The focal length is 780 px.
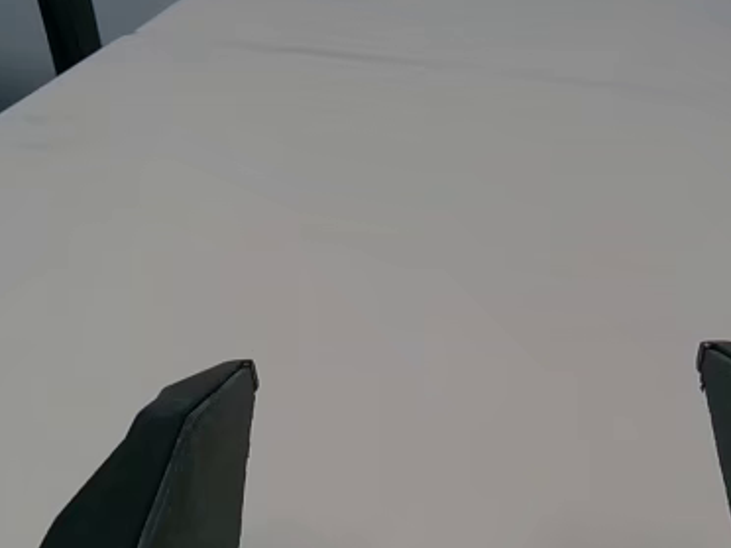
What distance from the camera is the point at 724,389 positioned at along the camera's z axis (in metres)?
0.111

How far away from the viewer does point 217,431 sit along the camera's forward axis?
0.107 metres

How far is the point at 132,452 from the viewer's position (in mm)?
94

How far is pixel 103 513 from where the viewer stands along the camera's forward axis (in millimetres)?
84

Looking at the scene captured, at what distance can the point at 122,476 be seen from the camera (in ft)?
0.293

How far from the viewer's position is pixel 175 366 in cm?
22.1

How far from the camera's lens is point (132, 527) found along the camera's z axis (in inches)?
3.20

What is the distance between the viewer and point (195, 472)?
0.097 meters

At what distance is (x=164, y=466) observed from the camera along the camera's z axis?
0.091 metres
